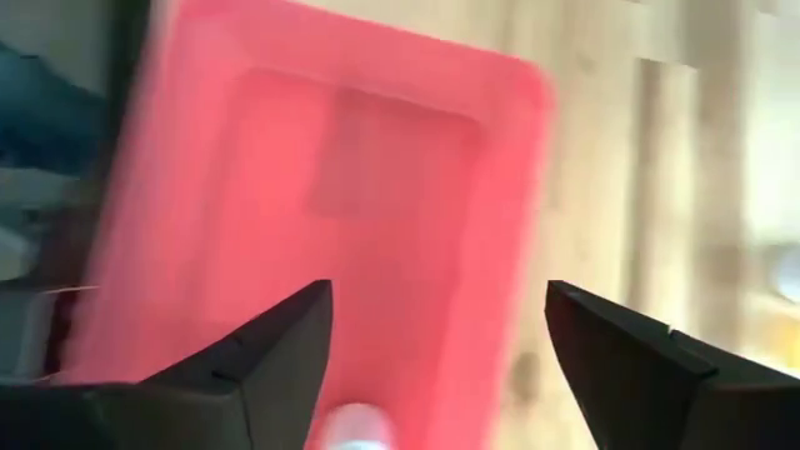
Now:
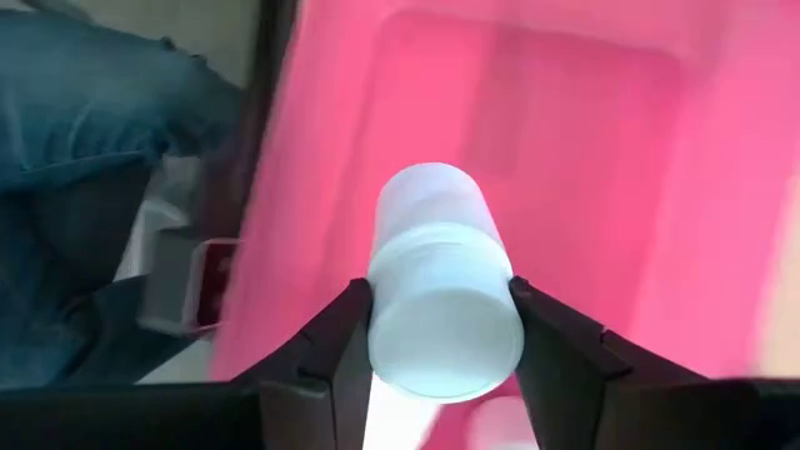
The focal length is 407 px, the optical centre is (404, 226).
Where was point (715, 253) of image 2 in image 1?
[507, 272]
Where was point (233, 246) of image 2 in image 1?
[77, 293]
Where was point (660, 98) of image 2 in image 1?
[466, 153]
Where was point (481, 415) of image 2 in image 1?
[331, 422]
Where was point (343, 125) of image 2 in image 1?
[198, 170]
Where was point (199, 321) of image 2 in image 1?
[45, 369]
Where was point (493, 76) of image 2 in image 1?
[335, 131]
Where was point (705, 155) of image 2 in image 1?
[498, 198]
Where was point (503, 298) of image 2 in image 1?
moved
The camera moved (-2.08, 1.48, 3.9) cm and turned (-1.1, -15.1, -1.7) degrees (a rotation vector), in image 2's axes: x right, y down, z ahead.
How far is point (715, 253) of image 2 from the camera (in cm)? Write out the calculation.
Match in image 1: (507, 272)
Lens distortion: small
Corrected for the turn = (507, 272) rotated by (1.1, 15.1, 1.7) degrees = (630, 274)
Disparity in x = 630 − 715 = -85 px
Pixels from centre = 630 − 404 = 226 px
Depth = (focal length × move right − pixels from centre × move ahead) ÷ disparity = (407 × (-2.08) − 226 × 3.9) ÷ (-85) = (-846.56 − 881.4) ÷ (-85) = -1727.96 ÷ (-85) = 20.3 cm
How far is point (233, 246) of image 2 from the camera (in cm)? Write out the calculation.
Match in image 1: (77, 293)
Lens distortion: small
Corrected for the turn = (77, 293) rotated by (1.1, 15.1, 1.7) degrees = (225, 269)
Disparity in y = 269 − 246 = 23 px
Pixels from centre = 269 − 226 = 43 px
Depth = (focal length × move down − pixels from centre × move ahead) ÷ disparity = (407 × 1.48 − 43 × 3.9) ÷ 23 = (602.36 − 167.7) ÷ 23 = 434.66 ÷ 23 = 18.9 cm
